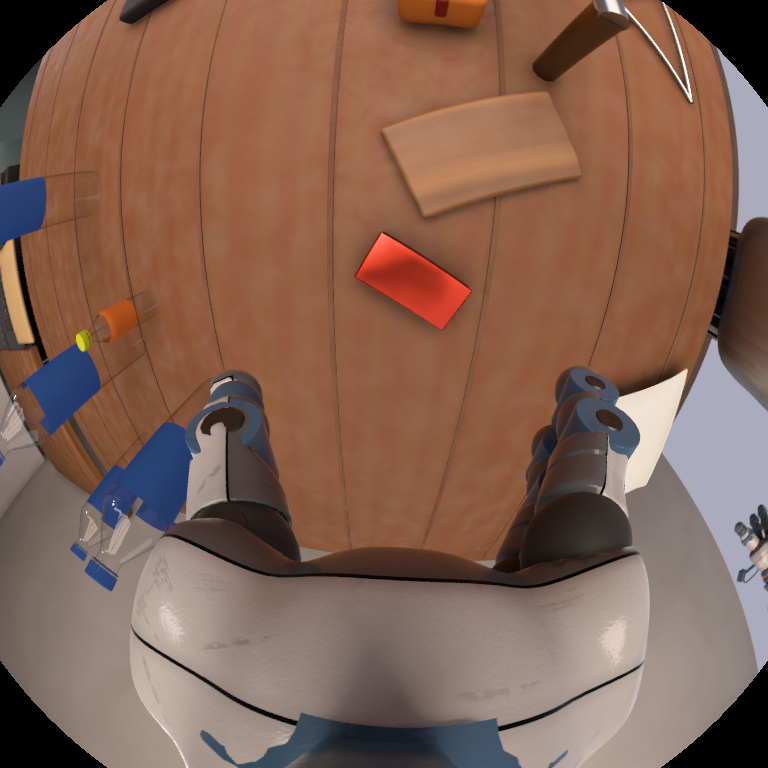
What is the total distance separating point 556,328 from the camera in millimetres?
276

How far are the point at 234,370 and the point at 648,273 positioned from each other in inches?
16.47

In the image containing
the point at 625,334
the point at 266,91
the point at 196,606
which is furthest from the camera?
the point at 625,334

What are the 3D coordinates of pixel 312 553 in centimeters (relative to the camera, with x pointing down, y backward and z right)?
(57.9, -83.6, -24.4)

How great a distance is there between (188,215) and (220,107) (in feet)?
0.441

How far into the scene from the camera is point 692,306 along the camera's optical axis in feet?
0.731

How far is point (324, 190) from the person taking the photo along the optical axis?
225 millimetres

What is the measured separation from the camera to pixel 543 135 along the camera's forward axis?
0.538ft

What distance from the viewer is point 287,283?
0.278 meters

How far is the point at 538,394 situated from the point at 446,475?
0.180 meters

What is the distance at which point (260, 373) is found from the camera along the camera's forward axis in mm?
340

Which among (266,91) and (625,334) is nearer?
(266,91)

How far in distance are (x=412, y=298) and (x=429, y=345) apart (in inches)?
2.57

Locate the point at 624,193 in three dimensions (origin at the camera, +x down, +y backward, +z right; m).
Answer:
(-0.207, -0.180, 0.262)

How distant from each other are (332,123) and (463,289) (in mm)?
207

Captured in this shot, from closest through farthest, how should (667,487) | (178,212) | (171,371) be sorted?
(178,212) < (171,371) < (667,487)

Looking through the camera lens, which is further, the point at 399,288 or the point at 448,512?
the point at 448,512

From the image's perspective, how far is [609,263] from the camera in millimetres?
227

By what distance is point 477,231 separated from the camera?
235 millimetres

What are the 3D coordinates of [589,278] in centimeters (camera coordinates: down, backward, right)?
(-11.5, -24.1, 22.5)

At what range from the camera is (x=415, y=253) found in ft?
0.763

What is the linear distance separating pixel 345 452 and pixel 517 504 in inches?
12.68

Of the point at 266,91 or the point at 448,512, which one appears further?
the point at 448,512
